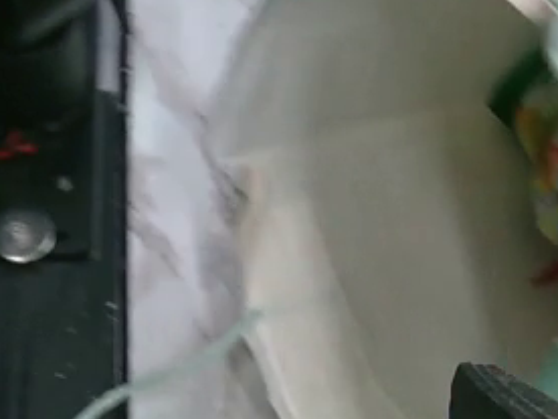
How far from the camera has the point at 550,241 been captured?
41.2 centimetres

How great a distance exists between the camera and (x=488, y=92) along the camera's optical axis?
0.440 m

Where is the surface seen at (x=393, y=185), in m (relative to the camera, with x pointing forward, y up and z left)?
(0.408, 0.012, -0.058)

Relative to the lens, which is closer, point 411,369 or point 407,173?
point 411,369

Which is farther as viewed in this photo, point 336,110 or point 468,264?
point 468,264

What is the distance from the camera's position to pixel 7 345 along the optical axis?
35.2 centimetres

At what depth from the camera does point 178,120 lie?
1.439 ft

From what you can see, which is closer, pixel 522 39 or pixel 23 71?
pixel 23 71

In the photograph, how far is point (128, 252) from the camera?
38.8 cm

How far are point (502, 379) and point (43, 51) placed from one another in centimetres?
28.9

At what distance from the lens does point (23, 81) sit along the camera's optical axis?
375 millimetres

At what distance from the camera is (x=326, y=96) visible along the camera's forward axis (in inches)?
13.55

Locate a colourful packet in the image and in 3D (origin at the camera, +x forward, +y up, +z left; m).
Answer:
(542,156), at (0.396, 0.025, -0.129)

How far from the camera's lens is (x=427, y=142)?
16.61 inches

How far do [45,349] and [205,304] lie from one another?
0.251 feet

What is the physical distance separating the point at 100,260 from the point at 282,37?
0.489ft

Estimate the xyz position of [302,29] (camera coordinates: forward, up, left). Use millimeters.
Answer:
(303, 66, -8)

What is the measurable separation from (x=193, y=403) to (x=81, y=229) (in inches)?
4.07
